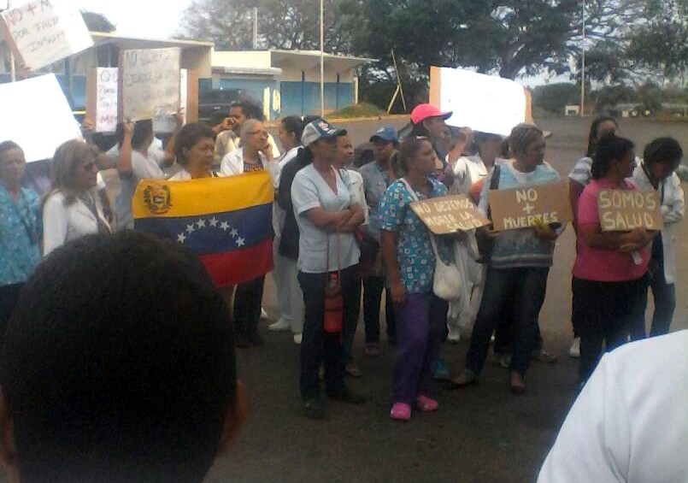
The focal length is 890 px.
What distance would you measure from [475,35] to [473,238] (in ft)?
105

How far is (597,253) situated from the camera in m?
5.23

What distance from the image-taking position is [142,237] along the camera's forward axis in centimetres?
116

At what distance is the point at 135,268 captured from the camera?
3.56 ft

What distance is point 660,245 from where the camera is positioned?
567cm

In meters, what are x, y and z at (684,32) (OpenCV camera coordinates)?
(12.48, -7.69, 32.53)

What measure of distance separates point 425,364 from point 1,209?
103 inches

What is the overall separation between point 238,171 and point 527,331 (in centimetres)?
237

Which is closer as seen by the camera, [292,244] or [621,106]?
[292,244]

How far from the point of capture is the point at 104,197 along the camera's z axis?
210 inches

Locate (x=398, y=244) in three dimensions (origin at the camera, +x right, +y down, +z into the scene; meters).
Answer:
(0.32, 0.02, 5.24)

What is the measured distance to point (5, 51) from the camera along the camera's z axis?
96.2 ft

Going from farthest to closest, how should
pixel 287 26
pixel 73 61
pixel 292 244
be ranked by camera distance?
pixel 287 26
pixel 73 61
pixel 292 244

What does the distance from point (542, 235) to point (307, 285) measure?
4.97 ft

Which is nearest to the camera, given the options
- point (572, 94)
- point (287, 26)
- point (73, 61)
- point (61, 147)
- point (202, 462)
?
point (202, 462)

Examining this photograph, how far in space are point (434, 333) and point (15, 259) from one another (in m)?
2.45

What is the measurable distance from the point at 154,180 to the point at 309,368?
1.48 metres

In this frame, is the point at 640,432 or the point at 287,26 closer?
the point at 640,432

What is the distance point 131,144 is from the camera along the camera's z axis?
6.17 metres

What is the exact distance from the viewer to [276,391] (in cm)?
571

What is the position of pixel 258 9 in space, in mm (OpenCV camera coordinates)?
(-5328, -14438, 55250)

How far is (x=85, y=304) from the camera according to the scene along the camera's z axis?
105 cm

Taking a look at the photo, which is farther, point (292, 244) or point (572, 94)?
point (572, 94)
